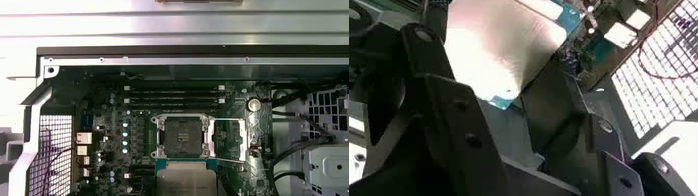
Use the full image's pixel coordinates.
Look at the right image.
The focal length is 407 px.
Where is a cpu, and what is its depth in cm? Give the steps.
Pixel: (500, 44)
Endpoints: (449, 5), (545, 64)
Size in pixels = √((545 - 449)² + (64 - 5)²) = 113 px
Real size ≈ 4.2 cm
Depth = focal length · real size / size in pixels = 407 · 4.2 / 113 = 15.1 cm
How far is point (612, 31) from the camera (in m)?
0.33
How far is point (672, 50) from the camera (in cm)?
29.5
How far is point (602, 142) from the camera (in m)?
0.11
